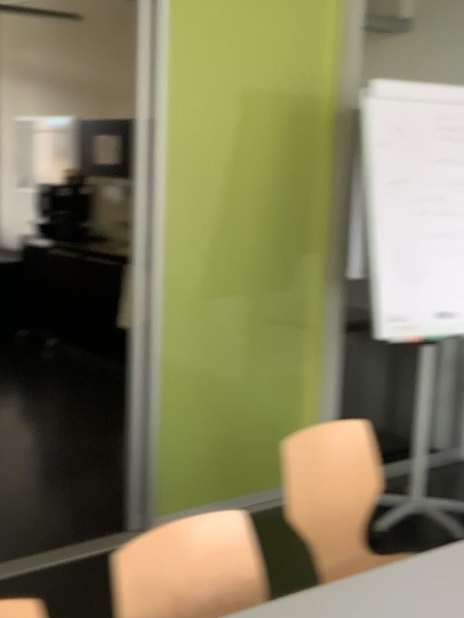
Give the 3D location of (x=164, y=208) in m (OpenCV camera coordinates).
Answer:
(-0.28, -0.41, 3.93)

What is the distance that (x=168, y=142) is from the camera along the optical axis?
389 cm

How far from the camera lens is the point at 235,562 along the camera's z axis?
217 centimetres

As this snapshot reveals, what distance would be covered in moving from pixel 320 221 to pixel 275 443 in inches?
41.6

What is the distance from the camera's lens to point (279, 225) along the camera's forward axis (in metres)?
4.33

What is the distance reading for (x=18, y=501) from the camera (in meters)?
4.34

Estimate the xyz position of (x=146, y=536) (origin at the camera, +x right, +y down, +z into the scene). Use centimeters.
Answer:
(-18, 49, 204)

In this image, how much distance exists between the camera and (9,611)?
1713 mm

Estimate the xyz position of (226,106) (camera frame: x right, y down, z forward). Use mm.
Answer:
(-24, -851, 4037)

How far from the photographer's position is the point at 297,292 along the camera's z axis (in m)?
4.47

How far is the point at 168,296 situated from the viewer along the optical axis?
4.01m

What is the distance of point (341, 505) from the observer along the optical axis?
2906 mm

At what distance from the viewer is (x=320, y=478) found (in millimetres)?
2879
